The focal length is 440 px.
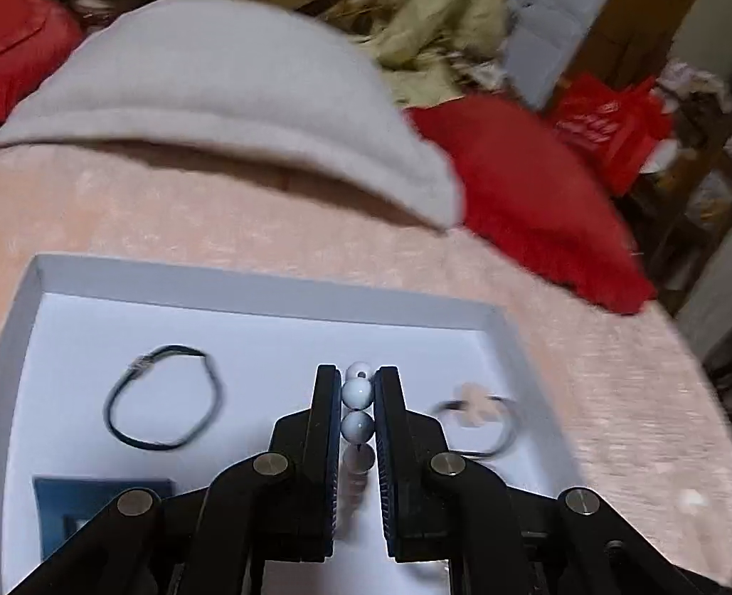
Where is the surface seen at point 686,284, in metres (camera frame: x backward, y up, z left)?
(-1.160, 0.030, -1.054)

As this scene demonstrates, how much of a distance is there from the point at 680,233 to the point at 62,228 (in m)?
1.401

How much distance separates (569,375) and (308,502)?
0.360 meters

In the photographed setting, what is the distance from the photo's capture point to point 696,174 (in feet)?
2.902

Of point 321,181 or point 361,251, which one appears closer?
point 361,251

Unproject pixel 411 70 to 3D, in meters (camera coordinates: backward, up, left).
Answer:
(-0.902, 0.516, -0.107)

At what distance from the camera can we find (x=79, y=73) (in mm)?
277

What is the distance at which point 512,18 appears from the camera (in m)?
0.962

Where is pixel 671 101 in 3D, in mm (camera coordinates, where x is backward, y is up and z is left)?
(-921, 535, -864)

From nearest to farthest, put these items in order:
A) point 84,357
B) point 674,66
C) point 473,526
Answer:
point 473,526
point 84,357
point 674,66

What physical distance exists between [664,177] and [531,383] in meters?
1.075

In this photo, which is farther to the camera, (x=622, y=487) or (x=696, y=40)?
(x=696, y=40)

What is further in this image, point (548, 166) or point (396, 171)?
point (548, 166)

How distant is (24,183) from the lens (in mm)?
244

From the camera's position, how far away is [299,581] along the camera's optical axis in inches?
6.95

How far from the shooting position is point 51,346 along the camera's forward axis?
7.82 inches

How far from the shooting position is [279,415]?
237mm

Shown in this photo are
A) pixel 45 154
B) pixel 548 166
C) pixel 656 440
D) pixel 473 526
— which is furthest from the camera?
pixel 548 166

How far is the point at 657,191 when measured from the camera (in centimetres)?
98.6

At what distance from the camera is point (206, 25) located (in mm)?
334

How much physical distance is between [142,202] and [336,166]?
0.520 feet

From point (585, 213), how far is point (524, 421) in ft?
1.006

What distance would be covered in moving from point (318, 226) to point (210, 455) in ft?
0.709
